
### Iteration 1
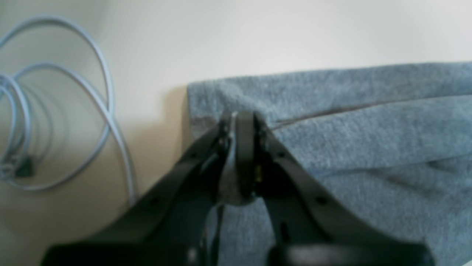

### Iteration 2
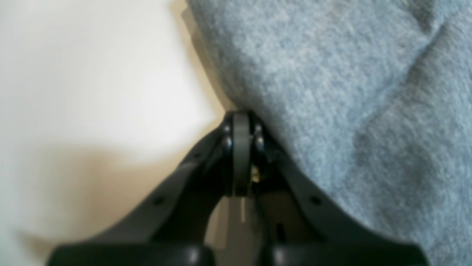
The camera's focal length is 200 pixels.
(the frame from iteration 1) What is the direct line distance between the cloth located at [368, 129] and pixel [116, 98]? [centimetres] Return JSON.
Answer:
{"answer_cm": 21.6}

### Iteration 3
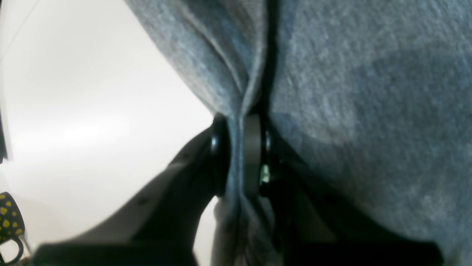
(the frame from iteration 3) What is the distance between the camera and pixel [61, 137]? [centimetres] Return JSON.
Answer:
{"answer_cm": 19.8}
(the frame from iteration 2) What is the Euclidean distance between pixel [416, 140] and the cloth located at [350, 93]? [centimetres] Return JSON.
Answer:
{"answer_cm": 4.9}

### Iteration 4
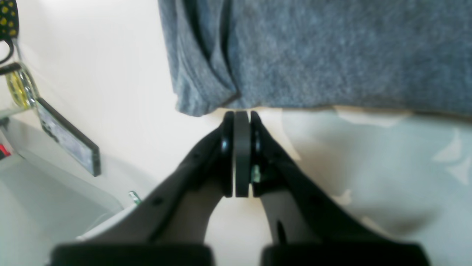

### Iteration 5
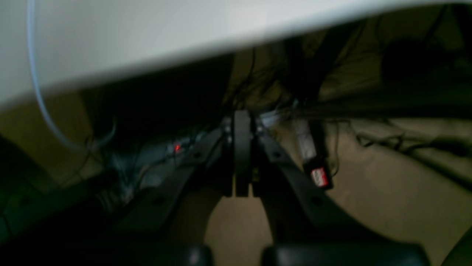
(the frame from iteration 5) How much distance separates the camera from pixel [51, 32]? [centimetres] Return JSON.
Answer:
{"answer_cm": 16.6}
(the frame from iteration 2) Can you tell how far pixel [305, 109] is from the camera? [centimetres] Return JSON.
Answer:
{"answer_cm": 10.3}
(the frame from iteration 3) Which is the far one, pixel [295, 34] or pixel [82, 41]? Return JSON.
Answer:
{"answer": "pixel [82, 41]"}
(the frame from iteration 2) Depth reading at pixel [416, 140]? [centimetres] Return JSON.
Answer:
{"answer_cm": 11.7}
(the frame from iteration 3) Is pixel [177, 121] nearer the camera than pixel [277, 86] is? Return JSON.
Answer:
{"answer": false}
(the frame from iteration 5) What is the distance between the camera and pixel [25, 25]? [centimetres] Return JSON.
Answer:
{"answer_cm": 16.6}
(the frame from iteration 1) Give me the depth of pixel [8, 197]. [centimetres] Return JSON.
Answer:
{"answer_cm": 17.0}
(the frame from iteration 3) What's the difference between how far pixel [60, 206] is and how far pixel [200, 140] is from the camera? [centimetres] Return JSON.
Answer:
{"answer_cm": 14.4}
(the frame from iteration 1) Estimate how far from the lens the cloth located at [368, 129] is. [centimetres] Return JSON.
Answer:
{"answer_cm": 16.2}
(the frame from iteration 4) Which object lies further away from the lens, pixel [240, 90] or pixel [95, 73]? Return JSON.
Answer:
{"answer": "pixel [95, 73]"}
